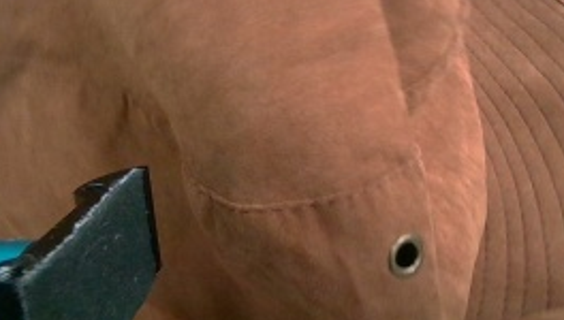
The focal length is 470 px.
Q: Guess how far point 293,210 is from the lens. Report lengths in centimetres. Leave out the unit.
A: 8.3
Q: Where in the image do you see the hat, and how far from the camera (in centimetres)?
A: 289,120, 8.1 cm
